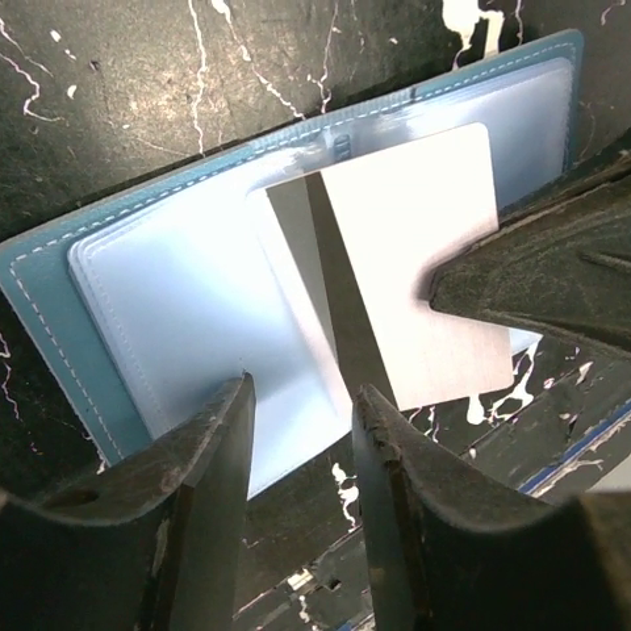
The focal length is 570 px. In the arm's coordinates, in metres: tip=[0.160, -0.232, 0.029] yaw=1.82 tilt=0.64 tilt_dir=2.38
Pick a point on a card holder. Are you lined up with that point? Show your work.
Card holder: pixel (170, 289)
Spot straight below the gripper: (282, 371)
Gap right in the picture ≈ -0.027 m
Gap up in the picture ≈ 0.033 m
Picture right, in the arm's axes = (cos(yaw), sin(yaw)) = (cos(1.82), sin(1.82)) = (-0.247, 0.969)
Picture up, in the arm's axes = (-sin(yaw), cos(yaw)) = (-0.969, -0.247)
Move = gap right × picture right + gap up × picture up = -0.027 × (-0.247, 0.969) + 0.033 × (-0.969, -0.247) = (-0.025, -0.034) m
Goal = tip + move = (0.160, -0.232) + (-0.025, -0.034) = (0.135, -0.266) m
Length of the move = √((-0.025)² + (-0.034)²) = 0.042 m
Lined up (within 0.02 m)? 0.042 ≥ 0.02, so no
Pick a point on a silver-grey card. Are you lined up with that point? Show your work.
Silver-grey card: pixel (418, 250)
Spot straight below the gripper: (282, 371)
Gap right in the picture ≈ 0.033 m
Gap up in the picture ≈ 0.033 m
Picture right, in the arm's axes = (cos(yaw), sin(yaw)) = (cos(1.82), sin(1.82)) = (-0.247, 0.969)
Picture up, in the arm's axes = (-sin(yaw), cos(yaw)) = (-0.969, -0.247)
Move = gap right × picture right + gap up × picture up = 0.033 × (-0.247, 0.969) + 0.033 × (-0.969, -0.247) = (-0.040, 0.024) m
Goal = tip + move = (0.160, -0.232) + (-0.040, 0.024) = (0.120, -0.208) m
Length of the move = √((-0.040)² + 0.024²) = 0.047 m
Lined up (within 0.02 m)? 0.047 ≥ 0.02, so no
